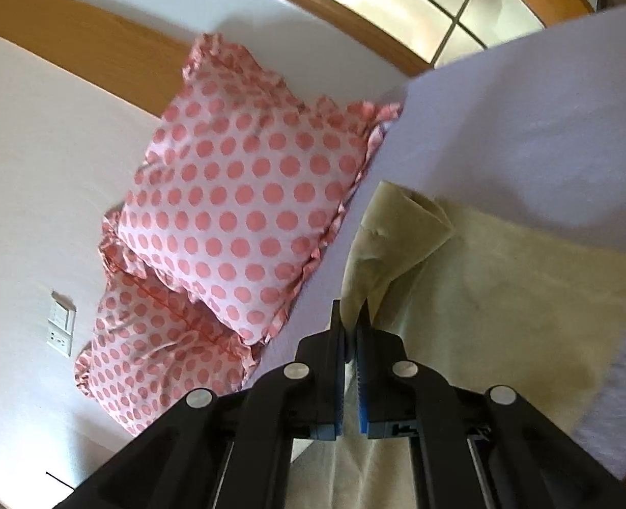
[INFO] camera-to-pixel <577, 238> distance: 0.112 metres.
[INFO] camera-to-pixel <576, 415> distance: 0.078 metres.
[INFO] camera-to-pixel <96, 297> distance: 0.628 metres.
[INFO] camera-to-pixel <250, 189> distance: 0.423 metres.
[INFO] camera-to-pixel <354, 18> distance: 0.529 metres.
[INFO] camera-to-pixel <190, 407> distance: 0.069 metres.
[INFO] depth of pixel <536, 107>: 0.166 metres.
